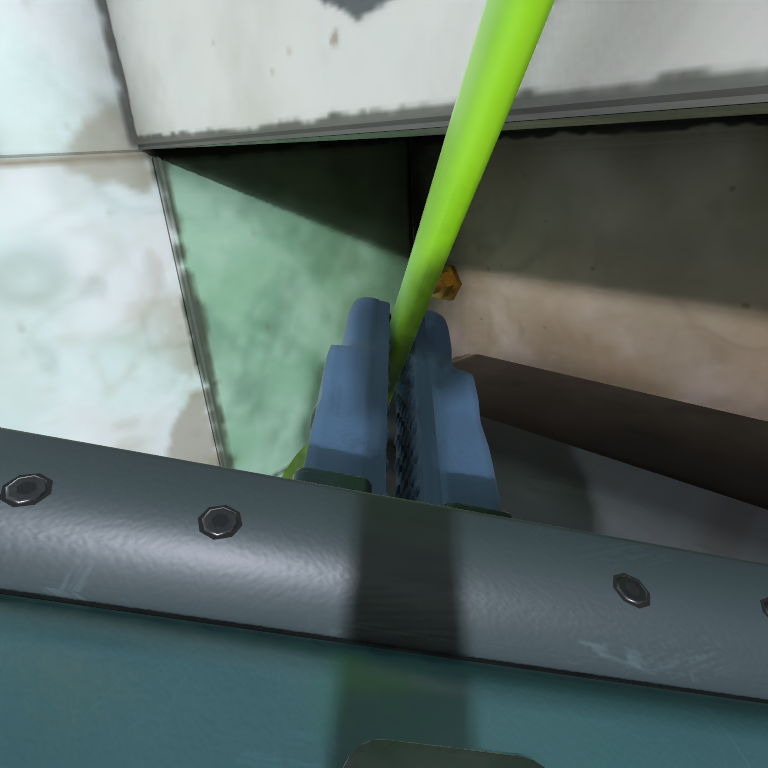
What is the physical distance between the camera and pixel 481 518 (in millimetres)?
68

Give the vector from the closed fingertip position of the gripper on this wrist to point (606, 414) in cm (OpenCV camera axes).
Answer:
(10.1, 2.9, 8.9)

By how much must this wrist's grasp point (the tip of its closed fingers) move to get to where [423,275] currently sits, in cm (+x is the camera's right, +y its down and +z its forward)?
(0.6, -0.8, -4.2)

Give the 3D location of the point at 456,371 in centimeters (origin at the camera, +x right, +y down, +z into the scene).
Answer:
(1.7, -0.3, 12.2)

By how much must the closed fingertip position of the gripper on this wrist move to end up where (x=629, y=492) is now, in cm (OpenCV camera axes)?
(7.6, 4.9, 1.5)

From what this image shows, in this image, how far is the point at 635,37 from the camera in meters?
0.088

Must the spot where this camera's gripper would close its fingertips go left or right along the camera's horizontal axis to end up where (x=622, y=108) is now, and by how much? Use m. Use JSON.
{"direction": "right", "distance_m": 0.040}

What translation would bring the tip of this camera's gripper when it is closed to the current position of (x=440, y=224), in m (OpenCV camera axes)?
(0.008, -0.016, -0.053)

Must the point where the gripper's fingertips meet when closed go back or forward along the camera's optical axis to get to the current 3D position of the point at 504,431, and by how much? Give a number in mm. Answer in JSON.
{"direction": "forward", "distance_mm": 56}

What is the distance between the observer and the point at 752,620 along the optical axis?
0.065 m

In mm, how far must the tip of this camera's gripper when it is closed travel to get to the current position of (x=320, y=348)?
196

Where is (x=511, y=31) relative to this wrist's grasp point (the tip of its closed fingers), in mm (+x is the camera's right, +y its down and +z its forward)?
(15, -34, -80)

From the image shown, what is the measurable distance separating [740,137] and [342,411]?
23.7cm

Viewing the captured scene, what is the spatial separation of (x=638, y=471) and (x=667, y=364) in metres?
0.132

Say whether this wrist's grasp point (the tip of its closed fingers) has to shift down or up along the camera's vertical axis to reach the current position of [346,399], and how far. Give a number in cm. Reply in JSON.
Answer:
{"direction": "down", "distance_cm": 1.8}

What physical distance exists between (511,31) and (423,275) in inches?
1.85

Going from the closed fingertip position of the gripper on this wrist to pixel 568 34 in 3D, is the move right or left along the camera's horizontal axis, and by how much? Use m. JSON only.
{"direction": "right", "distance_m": 0.031}

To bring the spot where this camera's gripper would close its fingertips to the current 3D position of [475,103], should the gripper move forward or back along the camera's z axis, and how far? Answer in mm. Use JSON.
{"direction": "back", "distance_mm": 70}

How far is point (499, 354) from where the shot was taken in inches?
14.15

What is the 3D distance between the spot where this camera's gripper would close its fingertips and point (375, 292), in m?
0.219
